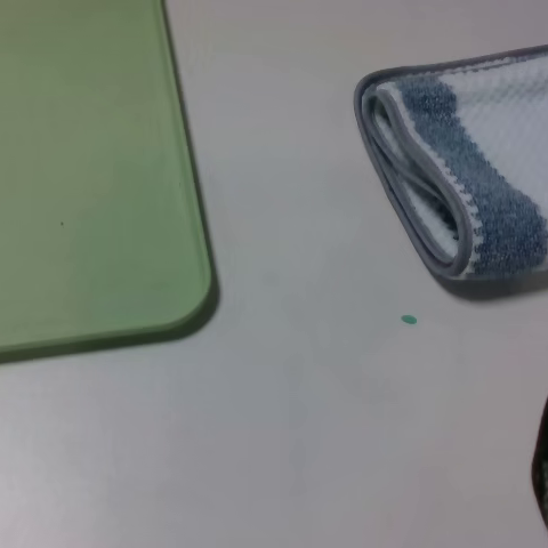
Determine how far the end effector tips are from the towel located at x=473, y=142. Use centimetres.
37.0
